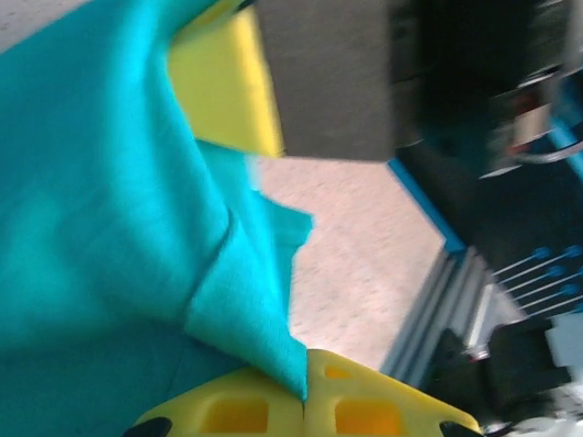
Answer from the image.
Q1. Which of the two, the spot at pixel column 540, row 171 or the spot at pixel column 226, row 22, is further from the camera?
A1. the spot at pixel column 540, row 171

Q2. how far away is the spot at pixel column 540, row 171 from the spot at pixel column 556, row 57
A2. 60.4 centimeters

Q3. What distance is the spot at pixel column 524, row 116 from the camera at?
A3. 10.4 centimeters

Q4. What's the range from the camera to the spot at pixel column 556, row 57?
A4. 9.2 centimeters

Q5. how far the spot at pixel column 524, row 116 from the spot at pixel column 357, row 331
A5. 36.6 centimeters

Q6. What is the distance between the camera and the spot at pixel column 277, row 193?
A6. 47.2 centimeters

